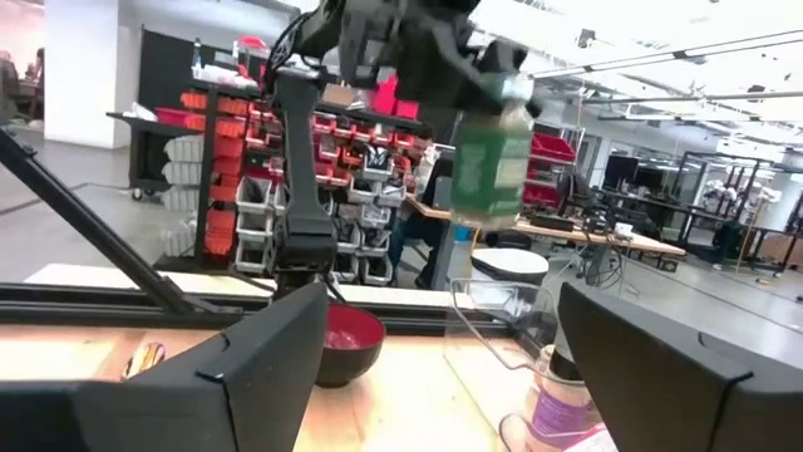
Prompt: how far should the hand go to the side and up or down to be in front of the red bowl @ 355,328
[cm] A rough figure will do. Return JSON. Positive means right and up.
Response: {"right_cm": -7, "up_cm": -24}

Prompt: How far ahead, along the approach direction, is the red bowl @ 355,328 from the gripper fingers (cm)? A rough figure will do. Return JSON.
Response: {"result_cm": 34}

